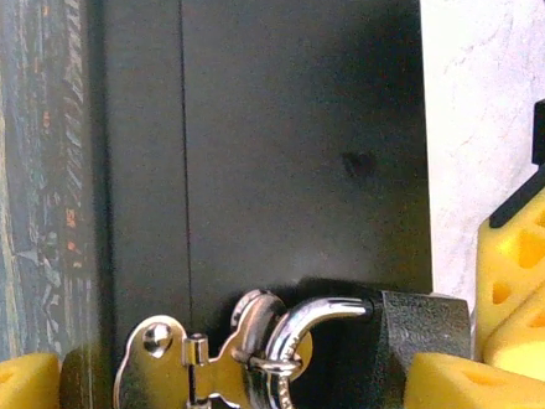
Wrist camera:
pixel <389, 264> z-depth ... 11 centimeters
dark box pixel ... <302, 107>
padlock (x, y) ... <387, 393>
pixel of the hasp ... <162, 393>
